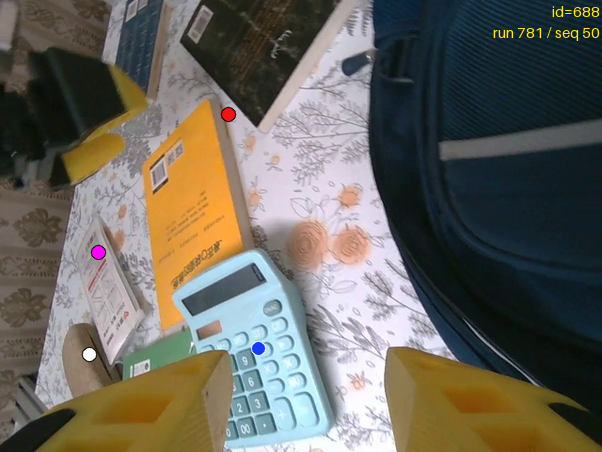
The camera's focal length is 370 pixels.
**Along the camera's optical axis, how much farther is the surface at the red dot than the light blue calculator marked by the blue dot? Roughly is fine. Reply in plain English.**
The range offset of the surface at the red dot beyond the light blue calculator marked by the blue dot is 10 cm.

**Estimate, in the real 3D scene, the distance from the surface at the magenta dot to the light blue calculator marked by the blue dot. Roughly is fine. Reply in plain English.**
The real-world distance between the surface at the magenta dot and the light blue calculator marked by the blue dot is approximately 33 cm.

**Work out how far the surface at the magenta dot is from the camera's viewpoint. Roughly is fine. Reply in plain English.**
From the lens, the surface at the magenta dot is about 50 cm away.

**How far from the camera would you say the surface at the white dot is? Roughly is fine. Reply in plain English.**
The camera's distance to the surface at the white dot comes out to 44 cm.

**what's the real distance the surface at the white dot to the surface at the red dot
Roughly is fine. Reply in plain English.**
The distance of the surface at the white dot from the surface at the red dot is about 33 cm.

